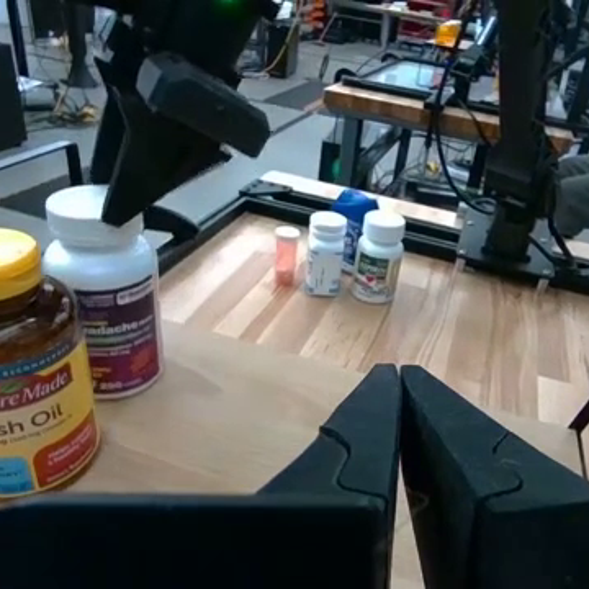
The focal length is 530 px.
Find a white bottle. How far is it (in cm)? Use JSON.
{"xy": [98, 259], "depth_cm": 30.3}
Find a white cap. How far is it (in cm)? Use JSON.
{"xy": [72, 203], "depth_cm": 30.1}
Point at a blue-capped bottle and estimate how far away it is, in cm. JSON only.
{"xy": [352, 205], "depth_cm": 59.0}
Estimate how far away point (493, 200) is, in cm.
67.9
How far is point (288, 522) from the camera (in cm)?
3.4
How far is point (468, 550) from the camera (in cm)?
6.3
